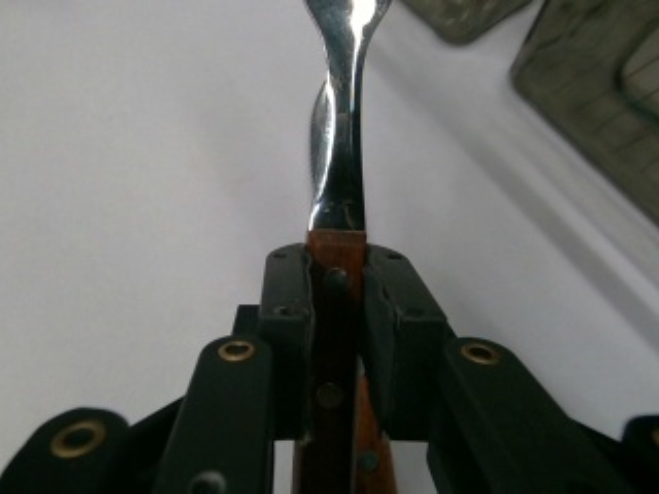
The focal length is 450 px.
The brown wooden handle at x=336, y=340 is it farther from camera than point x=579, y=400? no
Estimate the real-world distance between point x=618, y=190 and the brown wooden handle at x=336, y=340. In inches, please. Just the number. 5.1
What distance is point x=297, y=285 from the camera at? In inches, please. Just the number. 3.2
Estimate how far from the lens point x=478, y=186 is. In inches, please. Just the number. 6.7
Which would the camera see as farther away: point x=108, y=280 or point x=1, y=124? point x=1, y=124
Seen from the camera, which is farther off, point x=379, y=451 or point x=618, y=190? point x=618, y=190
